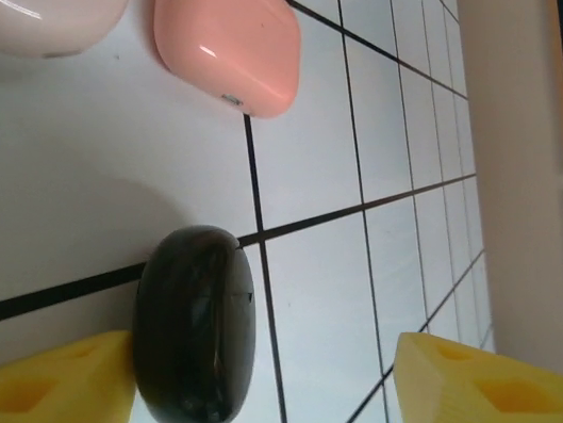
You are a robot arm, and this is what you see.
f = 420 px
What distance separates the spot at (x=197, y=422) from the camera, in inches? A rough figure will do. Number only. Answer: 4
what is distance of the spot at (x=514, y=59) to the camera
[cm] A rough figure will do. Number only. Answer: 59
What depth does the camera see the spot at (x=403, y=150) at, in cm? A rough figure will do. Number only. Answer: 31
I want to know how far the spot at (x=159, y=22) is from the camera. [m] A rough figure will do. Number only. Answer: 0.11
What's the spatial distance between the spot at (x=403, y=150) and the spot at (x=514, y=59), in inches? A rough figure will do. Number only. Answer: 16
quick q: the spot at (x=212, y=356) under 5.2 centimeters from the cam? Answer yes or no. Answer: No
